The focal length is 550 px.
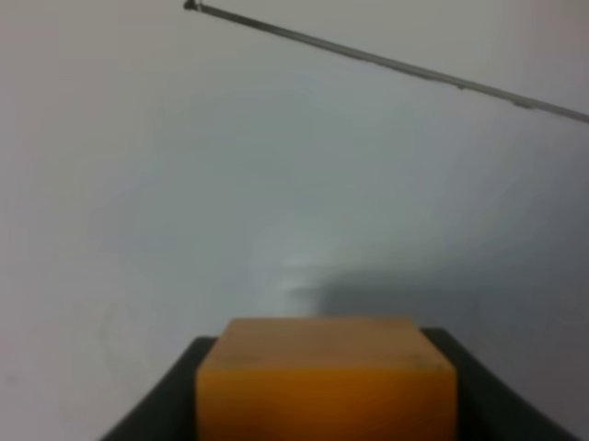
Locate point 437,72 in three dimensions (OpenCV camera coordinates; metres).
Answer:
(0.044, -0.047, 0.171)

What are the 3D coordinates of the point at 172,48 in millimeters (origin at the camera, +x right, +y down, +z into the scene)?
(-42, -62, 195)

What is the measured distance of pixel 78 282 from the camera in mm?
200

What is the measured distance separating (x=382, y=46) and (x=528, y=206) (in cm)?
6.6

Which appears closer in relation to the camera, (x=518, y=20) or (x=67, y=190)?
(x=518, y=20)

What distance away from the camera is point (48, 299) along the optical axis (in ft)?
0.663

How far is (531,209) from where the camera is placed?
16.3cm

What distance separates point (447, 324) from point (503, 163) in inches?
2.00

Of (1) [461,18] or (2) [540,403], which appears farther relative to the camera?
(1) [461,18]

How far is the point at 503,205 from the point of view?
0.165 metres

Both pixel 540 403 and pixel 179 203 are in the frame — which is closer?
pixel 540 403

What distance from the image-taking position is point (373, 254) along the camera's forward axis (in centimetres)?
17.5

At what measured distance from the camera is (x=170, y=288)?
0.191 m

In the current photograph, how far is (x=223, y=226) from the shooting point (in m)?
0.188

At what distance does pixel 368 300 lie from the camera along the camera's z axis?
173mm

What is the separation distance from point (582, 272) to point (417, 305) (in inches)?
1.83

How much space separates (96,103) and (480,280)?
0.145 meters
